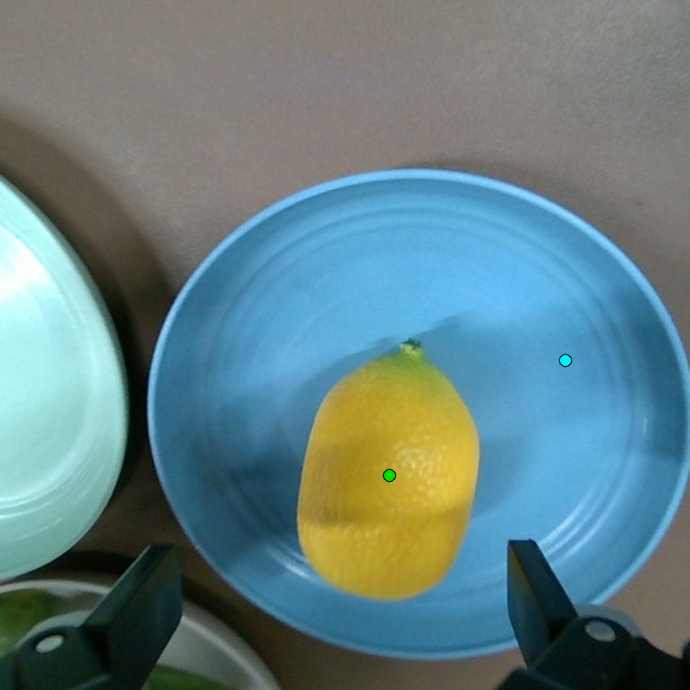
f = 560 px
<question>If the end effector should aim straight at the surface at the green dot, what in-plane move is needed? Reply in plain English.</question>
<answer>13 millimeters to the right and 22 millimeters up to line up with the surface at the green dot.</answer>
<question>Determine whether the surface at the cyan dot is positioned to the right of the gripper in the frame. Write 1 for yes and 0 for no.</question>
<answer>1</answer>
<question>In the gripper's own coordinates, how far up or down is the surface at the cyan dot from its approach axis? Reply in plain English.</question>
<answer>51 millimeters up in the tool frame.</answer>
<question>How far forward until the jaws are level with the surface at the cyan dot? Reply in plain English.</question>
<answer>Still 39 millimeters.</answer>
